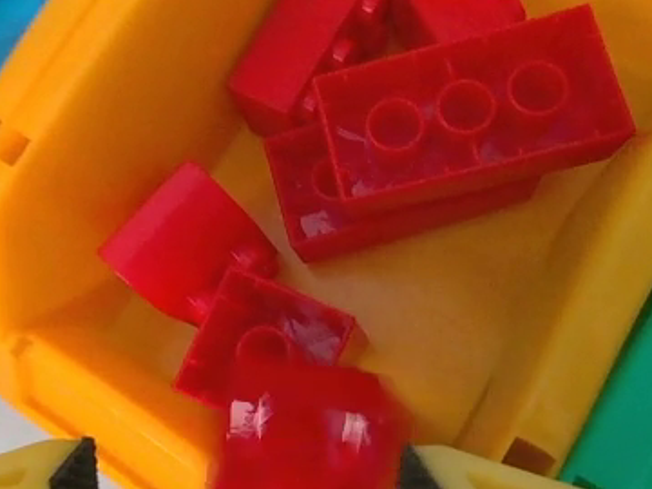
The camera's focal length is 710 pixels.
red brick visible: yes
